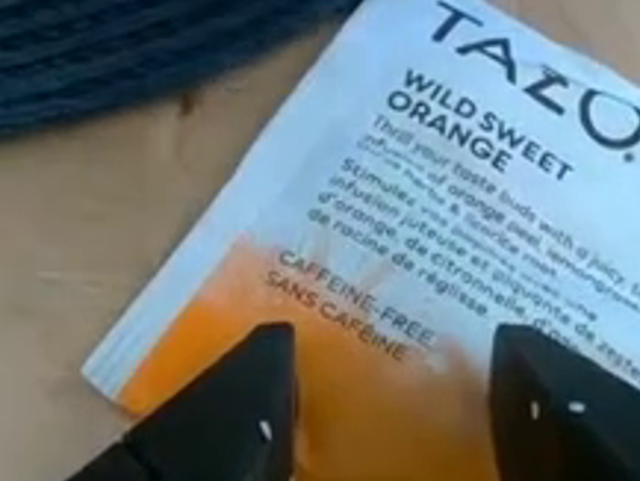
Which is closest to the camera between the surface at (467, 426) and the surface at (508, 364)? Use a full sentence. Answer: Between the surface at (467, 426) and the surface at (508, 364), the one that comes first in depth is the surface at (508, 364).
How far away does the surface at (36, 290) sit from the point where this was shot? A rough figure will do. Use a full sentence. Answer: Measured from the camera, the surface at (36, 290) is 11 centimeters away.
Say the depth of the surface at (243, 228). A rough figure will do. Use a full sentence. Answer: Looking through the camera, the surface at (243, 228) is about 12 centimeters away.
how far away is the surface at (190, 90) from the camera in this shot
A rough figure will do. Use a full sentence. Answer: The estimated depth of the surface at (190, 90) from the camera is 13 centimeters.
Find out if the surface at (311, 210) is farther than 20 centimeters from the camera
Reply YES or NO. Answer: NO
